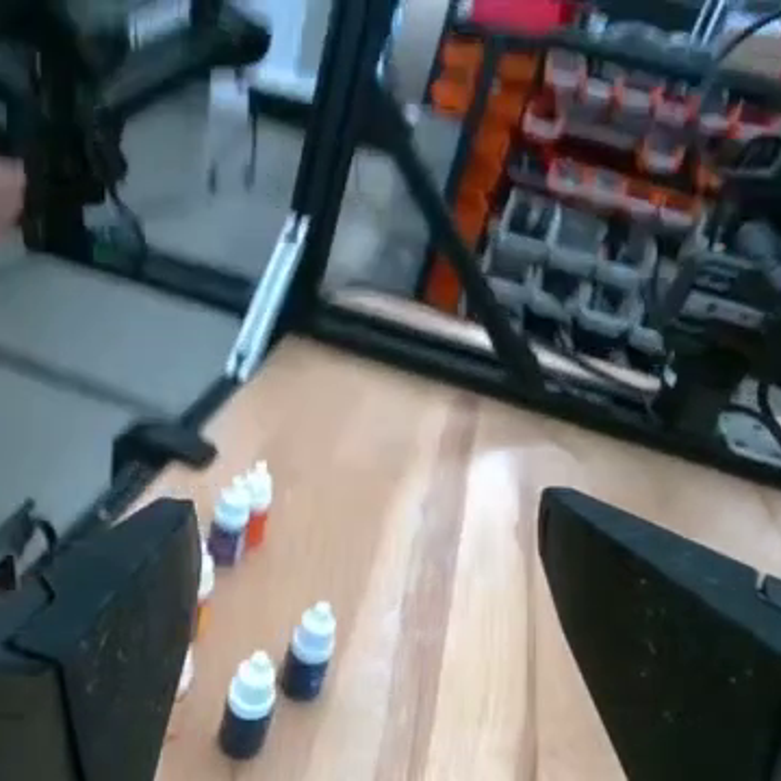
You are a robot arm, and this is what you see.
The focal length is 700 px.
the move, not forward, that aims the claw at the white cap near [250, 686] (inches)? -> Left 1.2 in, down 5.5 in.
How far ahead of your fingertips is the white cap near [250, 686], counting only the way the gripper faces (inches)? -> 4.4 in.
